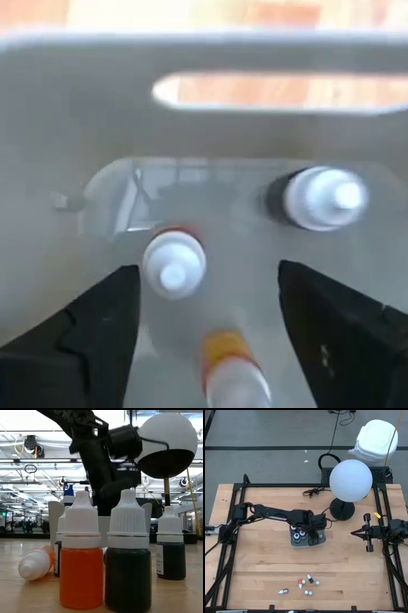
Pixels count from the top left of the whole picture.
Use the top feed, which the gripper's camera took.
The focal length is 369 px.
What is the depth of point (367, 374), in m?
0.066
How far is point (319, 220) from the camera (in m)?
0.117
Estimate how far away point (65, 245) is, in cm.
13.6
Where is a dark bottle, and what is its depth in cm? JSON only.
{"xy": [319, 198], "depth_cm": 11.6}
